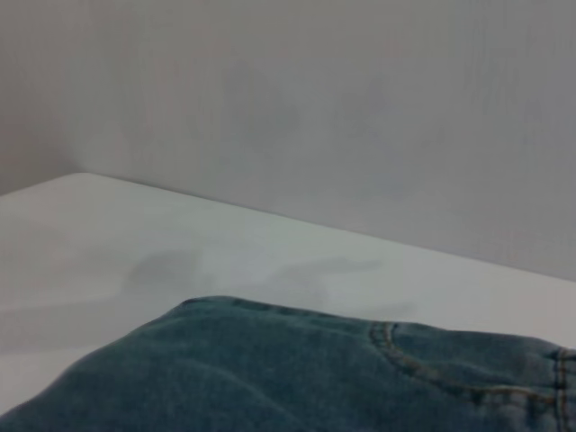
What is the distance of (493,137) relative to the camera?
0.365 meters

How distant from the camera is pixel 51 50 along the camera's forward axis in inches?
26.81

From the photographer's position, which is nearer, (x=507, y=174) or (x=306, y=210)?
(x=507, y=174)

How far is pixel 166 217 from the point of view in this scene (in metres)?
0.566

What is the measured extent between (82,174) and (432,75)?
547 mm

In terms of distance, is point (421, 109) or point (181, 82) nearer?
point (421, 109)

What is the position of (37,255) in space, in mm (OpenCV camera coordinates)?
(-240, 35, 514)

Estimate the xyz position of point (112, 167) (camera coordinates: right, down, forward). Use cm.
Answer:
(-23.4, -6.4, 70.5)

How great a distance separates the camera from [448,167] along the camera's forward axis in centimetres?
39.6

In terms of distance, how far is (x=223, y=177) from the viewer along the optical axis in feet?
1.873

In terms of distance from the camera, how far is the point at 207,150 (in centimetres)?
57.0

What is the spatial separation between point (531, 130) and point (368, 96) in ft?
0.398

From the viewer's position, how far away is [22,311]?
1.364 feet

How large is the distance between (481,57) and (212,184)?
0.323 meters

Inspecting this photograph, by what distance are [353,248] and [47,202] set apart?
411 mm

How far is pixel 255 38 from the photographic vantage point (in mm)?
464
